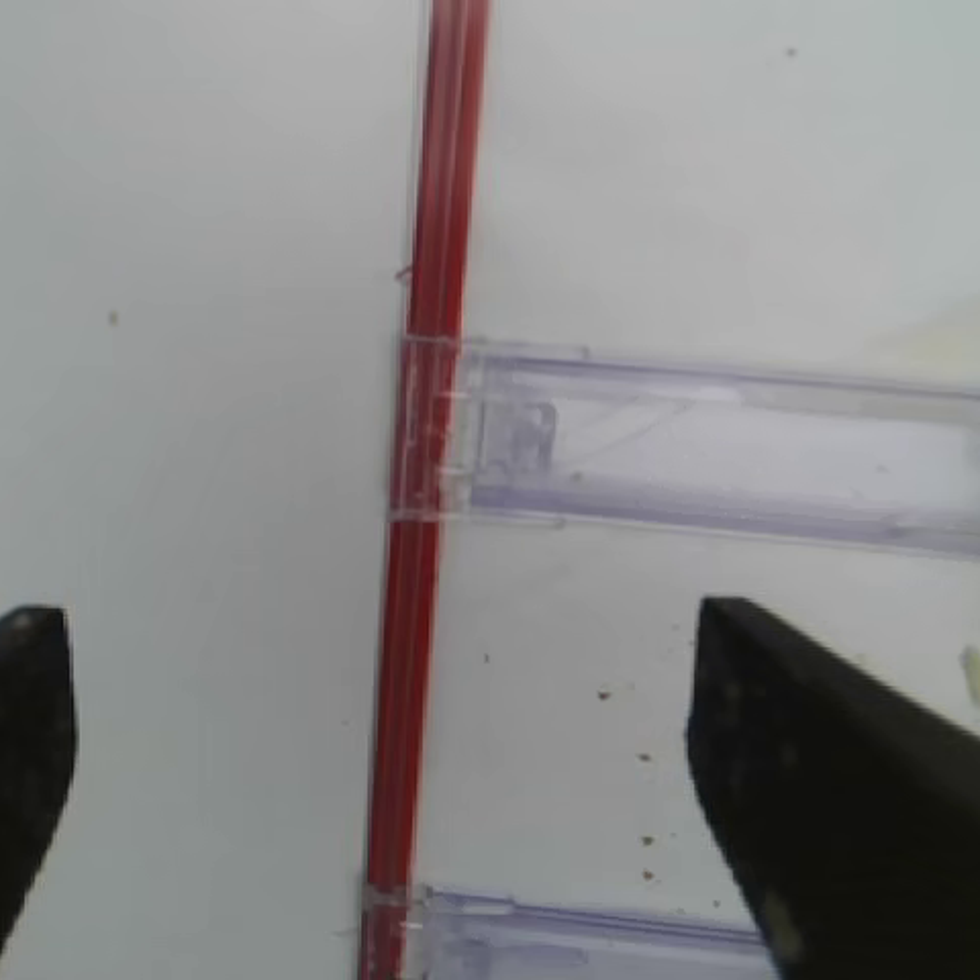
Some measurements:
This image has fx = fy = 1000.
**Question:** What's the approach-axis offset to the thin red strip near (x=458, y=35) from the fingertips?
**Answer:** 9.4 centimeters along the approach axis.

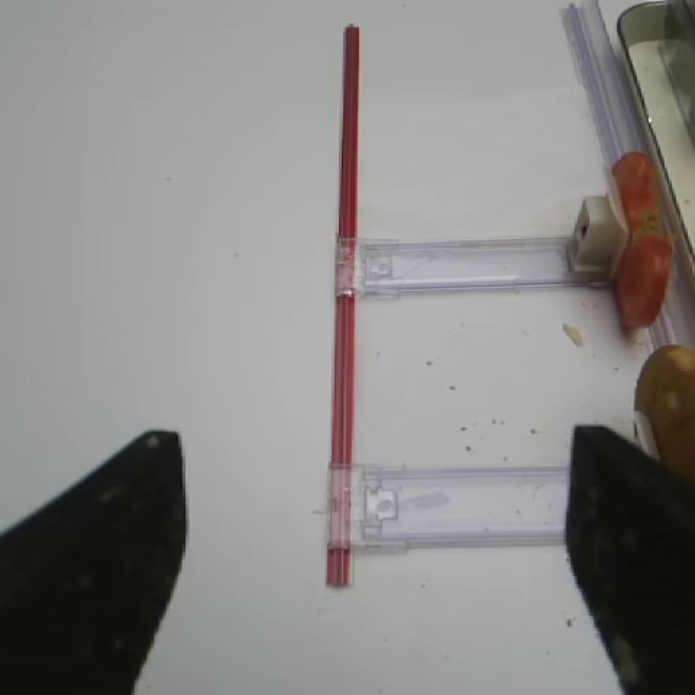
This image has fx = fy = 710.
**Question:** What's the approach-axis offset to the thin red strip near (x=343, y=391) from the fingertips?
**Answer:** 22.6 centimeters along the approach axis.

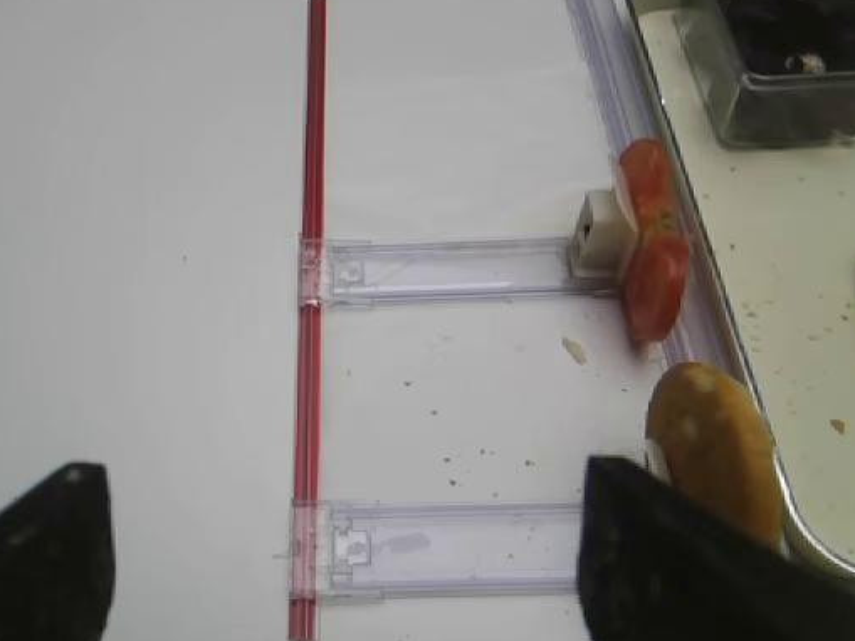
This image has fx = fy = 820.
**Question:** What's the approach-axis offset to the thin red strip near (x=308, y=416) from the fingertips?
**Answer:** 22.6 centimeters along the approach axis.

